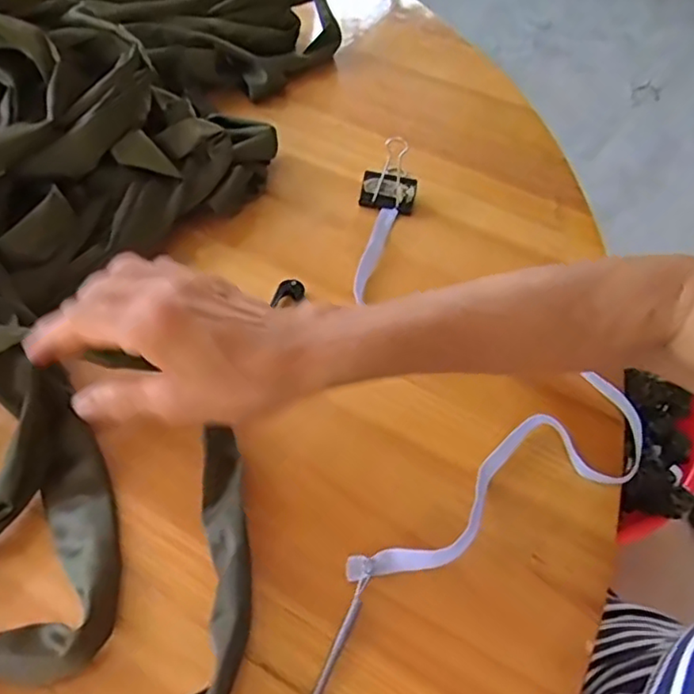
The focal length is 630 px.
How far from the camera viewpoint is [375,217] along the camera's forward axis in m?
0.48

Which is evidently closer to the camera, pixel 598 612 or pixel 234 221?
pixel 598 612

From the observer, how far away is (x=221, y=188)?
460 mm

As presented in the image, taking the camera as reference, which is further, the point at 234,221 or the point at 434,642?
the point at 234,221

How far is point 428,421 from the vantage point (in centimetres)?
38.7

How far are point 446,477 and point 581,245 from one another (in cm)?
22.3

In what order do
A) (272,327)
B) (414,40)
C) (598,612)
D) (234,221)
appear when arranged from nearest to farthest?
(272,327)
(598,612)
(234,221)
(414,40)

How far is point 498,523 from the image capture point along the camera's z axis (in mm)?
352

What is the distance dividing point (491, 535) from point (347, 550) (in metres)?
0.08

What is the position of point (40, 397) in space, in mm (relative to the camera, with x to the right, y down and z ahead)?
(-171, 28, 348)

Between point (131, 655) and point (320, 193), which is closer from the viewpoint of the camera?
point (131, 655)

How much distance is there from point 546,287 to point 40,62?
36.3 cm

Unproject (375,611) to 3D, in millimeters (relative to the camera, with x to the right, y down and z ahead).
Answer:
(14, 133, 325)

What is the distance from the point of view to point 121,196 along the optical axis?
42.4cm

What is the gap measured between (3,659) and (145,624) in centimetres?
6.3

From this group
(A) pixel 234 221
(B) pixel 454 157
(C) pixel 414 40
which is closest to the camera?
(A) pixel 234 221

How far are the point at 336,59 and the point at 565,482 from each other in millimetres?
457

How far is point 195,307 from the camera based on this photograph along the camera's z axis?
0.918 feet

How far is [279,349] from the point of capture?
0.28m

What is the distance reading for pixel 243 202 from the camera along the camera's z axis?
476mm

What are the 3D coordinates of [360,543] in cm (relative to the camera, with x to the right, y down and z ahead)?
(0.7, 10.5, 34.3)

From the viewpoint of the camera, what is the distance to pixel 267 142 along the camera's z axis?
473mm

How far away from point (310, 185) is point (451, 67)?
0.656 ft
